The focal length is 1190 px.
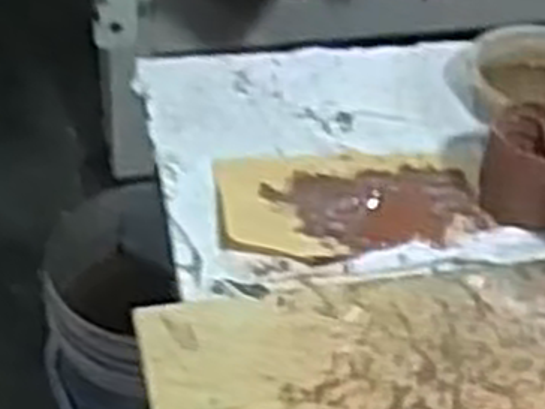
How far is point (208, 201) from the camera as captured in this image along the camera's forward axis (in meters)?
0.838

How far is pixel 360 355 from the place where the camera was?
2.383ft

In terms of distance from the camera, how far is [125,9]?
4.465 ft

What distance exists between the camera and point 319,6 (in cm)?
190.2

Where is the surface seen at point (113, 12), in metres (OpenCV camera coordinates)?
(-0.184, -0.220, 1.361)

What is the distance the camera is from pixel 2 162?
1.812 metres

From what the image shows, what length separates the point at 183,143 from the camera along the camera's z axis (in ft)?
2.917

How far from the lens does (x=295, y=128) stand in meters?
0.914

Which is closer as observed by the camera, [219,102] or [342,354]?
[342,354]

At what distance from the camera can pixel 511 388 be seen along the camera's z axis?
71.8 cm

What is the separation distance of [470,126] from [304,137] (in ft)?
0.423

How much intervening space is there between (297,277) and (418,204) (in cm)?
12.3

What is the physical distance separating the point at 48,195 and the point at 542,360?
4.048ft

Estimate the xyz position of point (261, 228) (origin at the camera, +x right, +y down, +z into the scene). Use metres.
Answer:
(-0.008, 0.016, 0.818)

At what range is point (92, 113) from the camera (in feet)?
7.460

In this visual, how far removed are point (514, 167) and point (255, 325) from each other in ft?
0.709

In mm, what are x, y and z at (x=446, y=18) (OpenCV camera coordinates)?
(280, -299, 1924)

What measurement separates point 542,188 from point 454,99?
15.9 centimetres

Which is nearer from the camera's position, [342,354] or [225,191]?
[342,354]

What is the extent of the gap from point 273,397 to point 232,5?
1278mm
